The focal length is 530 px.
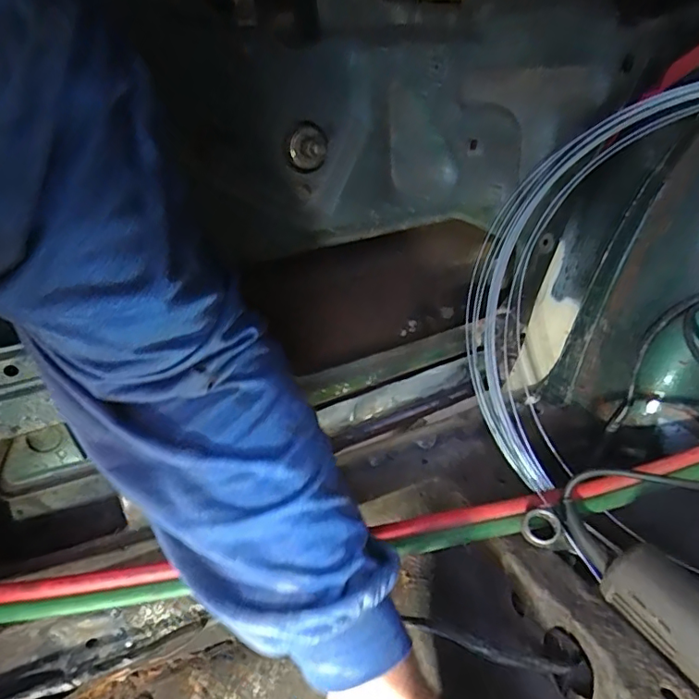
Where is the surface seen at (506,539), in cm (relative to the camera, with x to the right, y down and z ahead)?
(12.6, 15.3, 42.5)

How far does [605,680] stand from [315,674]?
184 millimetres

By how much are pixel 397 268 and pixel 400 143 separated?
0.552ft

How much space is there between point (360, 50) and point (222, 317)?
0.27 m

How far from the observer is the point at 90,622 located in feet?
1.39

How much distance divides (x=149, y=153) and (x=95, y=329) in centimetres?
8.9

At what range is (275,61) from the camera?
40.7 cm

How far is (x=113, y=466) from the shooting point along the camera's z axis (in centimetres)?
31.6

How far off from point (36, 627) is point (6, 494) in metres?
0.11

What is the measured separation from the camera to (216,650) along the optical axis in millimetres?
465

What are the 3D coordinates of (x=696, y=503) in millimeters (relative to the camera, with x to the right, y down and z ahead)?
(320, 142, 486)

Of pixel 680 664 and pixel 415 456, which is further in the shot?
pixel 415 456

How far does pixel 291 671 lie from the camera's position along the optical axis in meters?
0.44

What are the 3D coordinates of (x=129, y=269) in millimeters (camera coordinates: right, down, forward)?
(-104, -38, 250)

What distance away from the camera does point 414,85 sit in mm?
441

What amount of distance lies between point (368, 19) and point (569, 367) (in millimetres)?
401

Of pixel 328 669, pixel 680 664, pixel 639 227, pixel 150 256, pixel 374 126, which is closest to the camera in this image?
pixel 150 256

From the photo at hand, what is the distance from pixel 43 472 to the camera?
456 millimetres

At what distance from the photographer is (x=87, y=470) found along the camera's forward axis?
0.47 m

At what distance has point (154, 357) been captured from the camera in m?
0.28

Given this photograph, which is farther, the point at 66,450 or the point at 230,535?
the point at 66,450

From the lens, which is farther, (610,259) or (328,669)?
(610,259)

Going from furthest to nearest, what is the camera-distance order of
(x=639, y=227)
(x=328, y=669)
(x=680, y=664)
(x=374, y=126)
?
(x=639, y=227)
(x=374, y=126)
(x=680, y=664)
(x=328, y=669)
